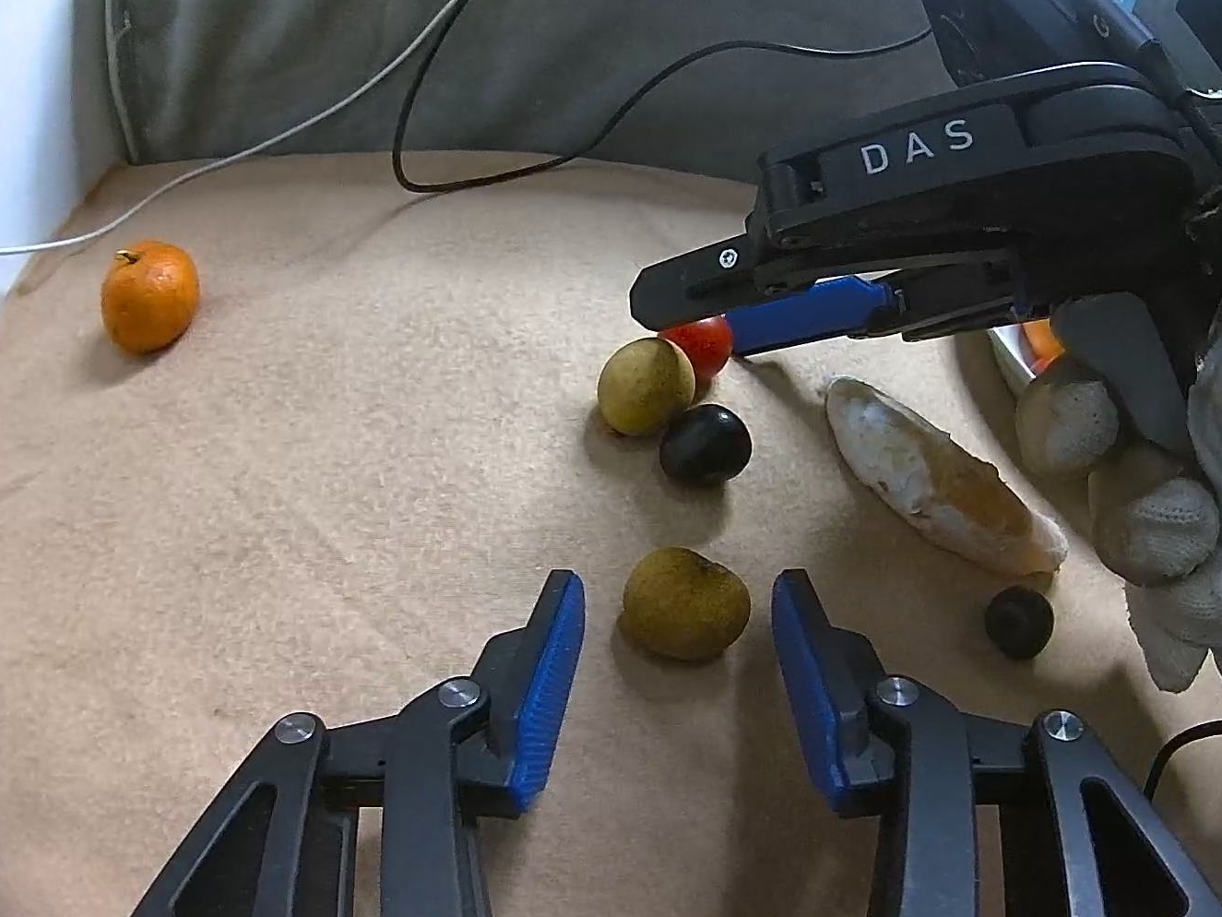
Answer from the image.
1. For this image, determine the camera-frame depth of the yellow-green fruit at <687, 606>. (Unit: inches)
4.6 inches
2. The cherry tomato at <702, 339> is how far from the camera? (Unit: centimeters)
17.3 centimeters
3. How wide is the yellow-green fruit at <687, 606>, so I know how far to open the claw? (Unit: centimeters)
2.7 centimeters
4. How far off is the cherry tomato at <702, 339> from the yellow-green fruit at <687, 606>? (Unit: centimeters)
8.7 centimeters
